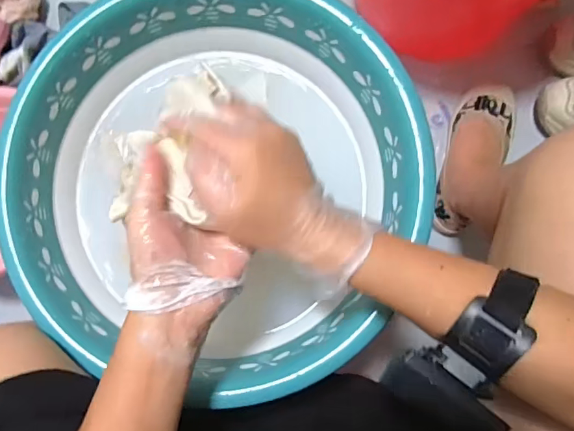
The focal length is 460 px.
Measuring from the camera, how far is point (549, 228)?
33.0 centimetres

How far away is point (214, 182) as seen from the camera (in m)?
0.30

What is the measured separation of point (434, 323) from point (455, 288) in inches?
0.95

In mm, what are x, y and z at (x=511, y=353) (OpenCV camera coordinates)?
(120, 75, 267)

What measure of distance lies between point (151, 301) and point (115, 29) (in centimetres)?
27.8

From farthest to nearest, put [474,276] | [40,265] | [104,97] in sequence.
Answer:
[104,97] → [40,265] → [474,276]

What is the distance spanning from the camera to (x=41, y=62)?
0.40 m

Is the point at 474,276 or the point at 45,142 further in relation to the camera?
the point at 45,142

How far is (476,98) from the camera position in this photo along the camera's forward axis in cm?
76.0

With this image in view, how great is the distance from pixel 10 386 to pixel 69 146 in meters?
0.25

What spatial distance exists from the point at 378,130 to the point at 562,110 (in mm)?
456

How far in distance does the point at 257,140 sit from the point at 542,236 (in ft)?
0.66

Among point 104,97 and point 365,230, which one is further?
point 104,97

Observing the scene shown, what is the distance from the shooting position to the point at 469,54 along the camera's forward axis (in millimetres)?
759

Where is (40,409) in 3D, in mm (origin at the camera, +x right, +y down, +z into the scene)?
(-175, 138, 305)

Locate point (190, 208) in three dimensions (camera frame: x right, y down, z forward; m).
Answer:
(-0.068, -0.005, 0.314)

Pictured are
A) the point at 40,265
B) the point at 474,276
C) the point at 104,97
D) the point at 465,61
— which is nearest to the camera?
the point at 474,276

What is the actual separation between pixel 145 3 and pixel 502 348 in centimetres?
39.3

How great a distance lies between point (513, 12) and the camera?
0.70m

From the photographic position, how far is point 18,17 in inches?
29.30

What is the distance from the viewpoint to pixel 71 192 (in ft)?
1.51

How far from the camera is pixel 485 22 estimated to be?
2.373 feet

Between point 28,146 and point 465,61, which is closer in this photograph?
point 28,146
